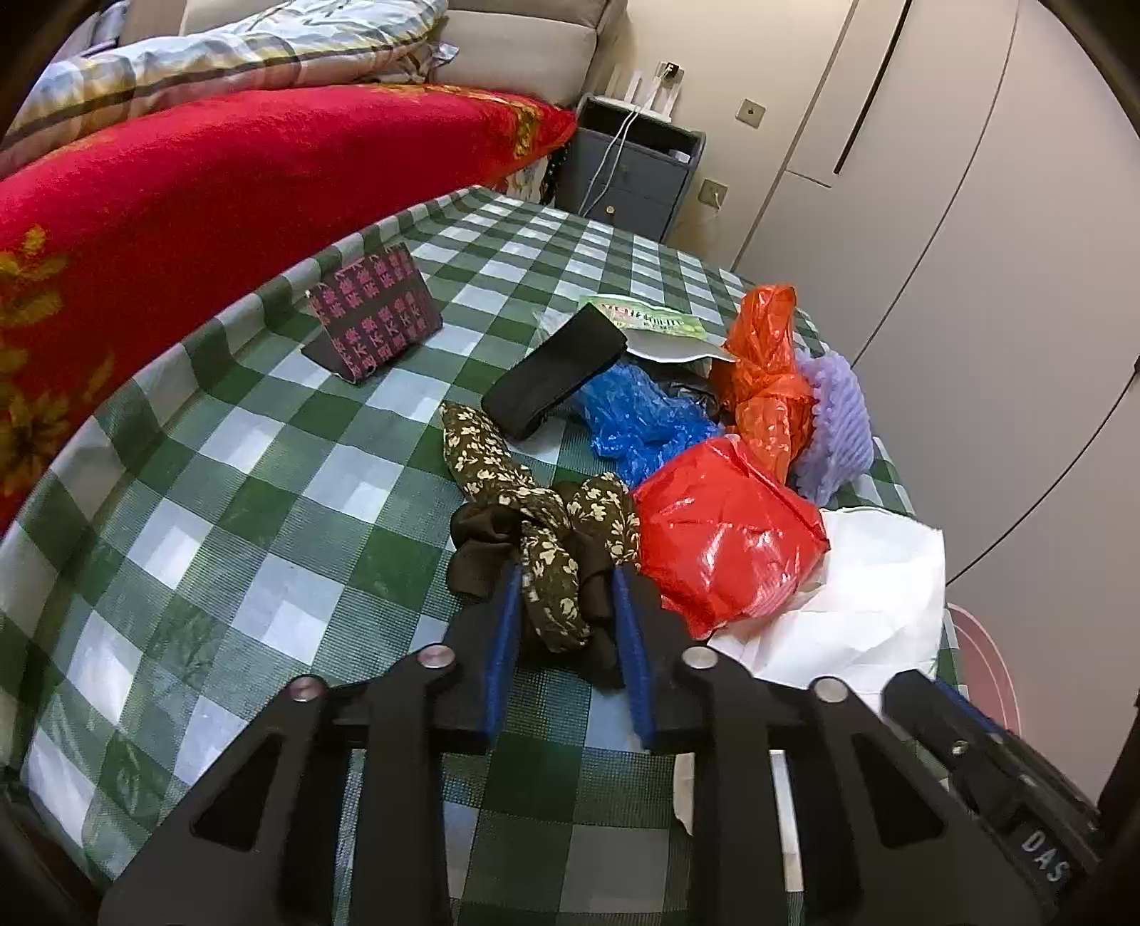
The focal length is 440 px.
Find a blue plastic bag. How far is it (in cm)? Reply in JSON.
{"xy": [640, 419], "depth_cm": 20.0}
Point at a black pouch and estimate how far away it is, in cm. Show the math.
Position in the image: (559, 372)
Endpoints: (497, 423), (613, 322)
Size in pixels = √((613 − 497)² + (423 − 322)²) = 154 px
True size ≈ 6.7 cm
Distance from the camera = focal length × true size ÷ size in pixels = 440 × 6.7 ÷ 154 = 19.1 cm
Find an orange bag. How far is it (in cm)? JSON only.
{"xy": [764, 369], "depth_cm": 23.1}
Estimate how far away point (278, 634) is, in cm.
10.9
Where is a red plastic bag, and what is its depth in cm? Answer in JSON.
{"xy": [727, 527], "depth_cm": 14.5}
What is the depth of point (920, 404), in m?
0.479
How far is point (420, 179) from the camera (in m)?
0.338
